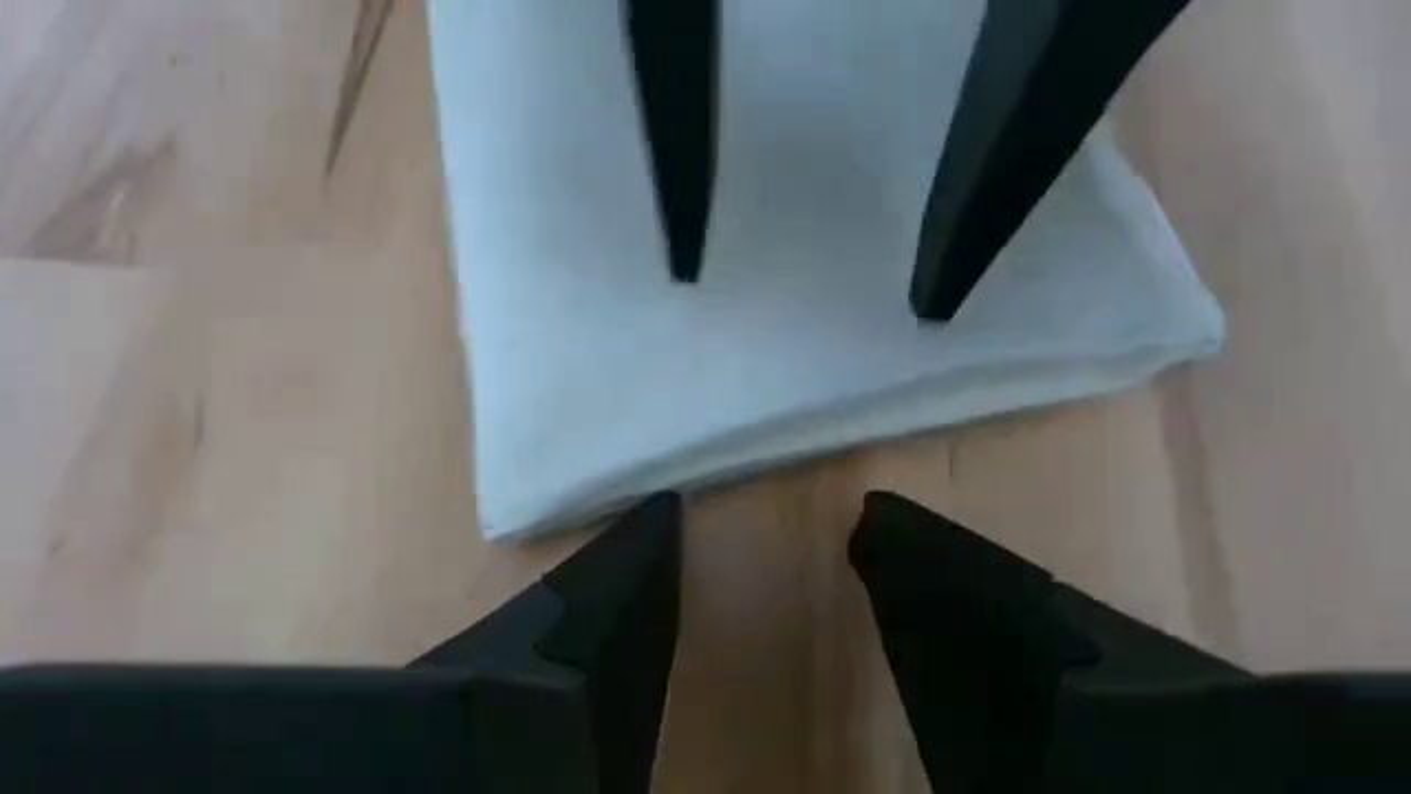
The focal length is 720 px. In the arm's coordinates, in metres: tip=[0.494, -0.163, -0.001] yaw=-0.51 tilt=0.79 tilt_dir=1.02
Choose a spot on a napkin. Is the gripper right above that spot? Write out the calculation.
Napkin: pixel (816, 287)
Going straight down, the gripper lands at: (777, 529)
Offset right in the image ≈ 0.007 m
Offset up in the image ≈ 0.038 m
Image right, in the arm's axes = (cos(yaw), sin(yaw)) = (cos(-0.51), sin(-0.51)) = (0.873, -0.488)
Image up, in the arm's axes = (-sin(yaw), cos(yaw)) = (0.488, 0.873)
Move = offset right * image right + offset up * image up = 0.007 * (0.873, -0.488) + 0.038 * (0.488, 0.873) = (0.025, 0.030) m
Goal = tip + move = (0.494, -0.163) + (0.025, 0.030) = (0.519, -0.133) m
Distance to move = sqrt(0.025^2 + 0.030^2) = 0.039 m
Lined up (within 0.02 m)? 0.039 >= 0.02, so no
